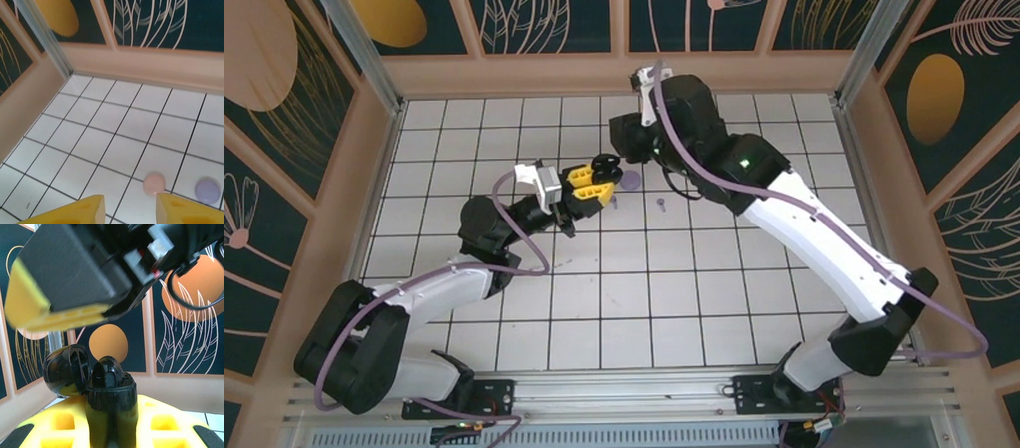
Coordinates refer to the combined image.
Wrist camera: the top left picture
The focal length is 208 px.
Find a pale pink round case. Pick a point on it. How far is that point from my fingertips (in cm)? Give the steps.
Where the fingertips would meet: at (130, 204), depth ≈ 9.3 cm
Pale pink round case: at (154, 182), depth ≈ 45.8 cm
Ahead = object depth - fingertip depth = 45.8 - 9.3 = 36.5 cm
Right of the fingertips ≈ 6.3 cm
Down from the fingertips ≈ 8.7 cm
Straight-line distance = √(ahead² + right² + down²) = √(36.5² + 6.3² + 8.7²) = 38.0 cm
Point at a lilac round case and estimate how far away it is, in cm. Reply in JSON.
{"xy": [206, 190], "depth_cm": 43.4}
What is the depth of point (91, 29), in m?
0.630
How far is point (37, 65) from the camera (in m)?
0.743
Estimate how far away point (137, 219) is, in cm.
43.9
